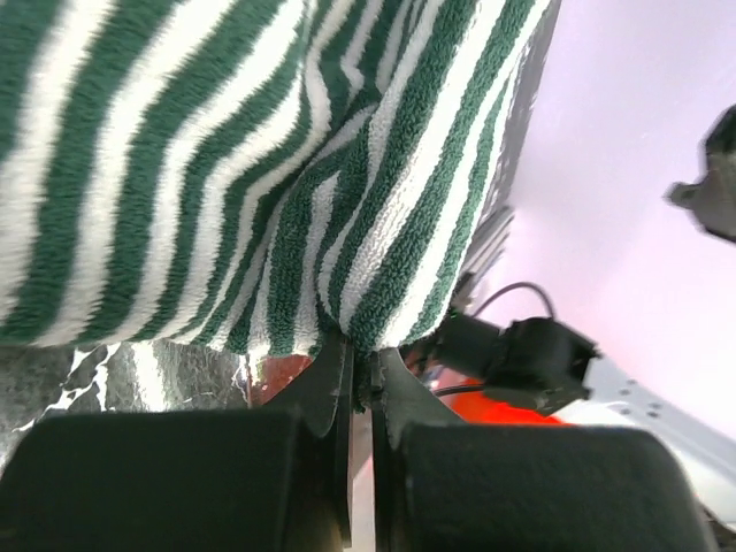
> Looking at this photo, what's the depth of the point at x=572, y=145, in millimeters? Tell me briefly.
The point at x=572, y=145 appears at a camera distance of 629 millimeters.
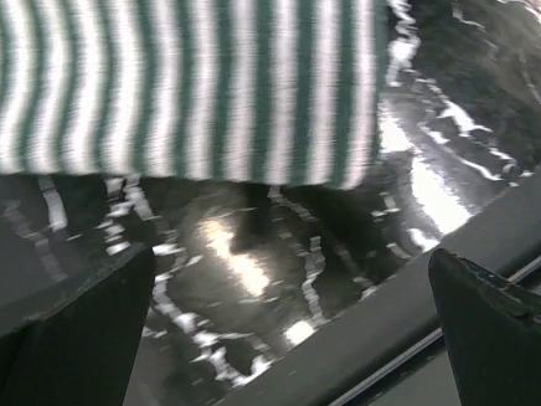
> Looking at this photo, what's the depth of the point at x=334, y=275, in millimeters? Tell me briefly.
The point at x=334, y=275 appears at a camera distance of 228 millimeters.
